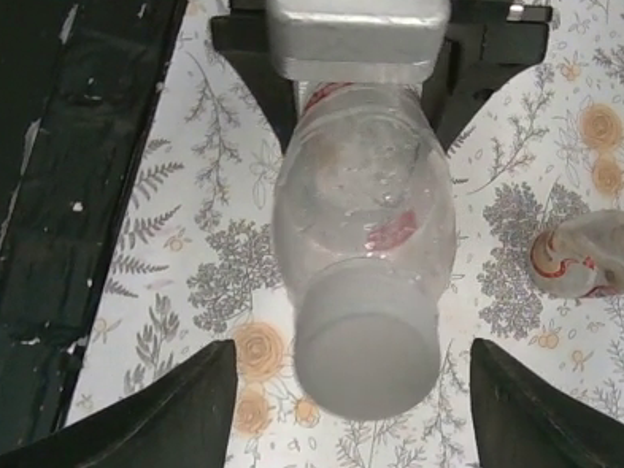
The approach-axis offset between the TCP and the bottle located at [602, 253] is 178 mm.
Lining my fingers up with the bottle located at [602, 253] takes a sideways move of 152 mm right.
